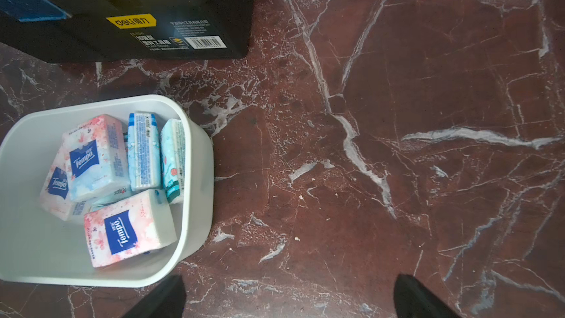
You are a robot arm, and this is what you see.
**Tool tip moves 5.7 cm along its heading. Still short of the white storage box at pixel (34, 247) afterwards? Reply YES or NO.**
YES.

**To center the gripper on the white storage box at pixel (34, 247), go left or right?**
Left.

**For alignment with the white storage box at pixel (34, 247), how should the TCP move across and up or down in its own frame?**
29.8 cm left / 11.5 cm down.

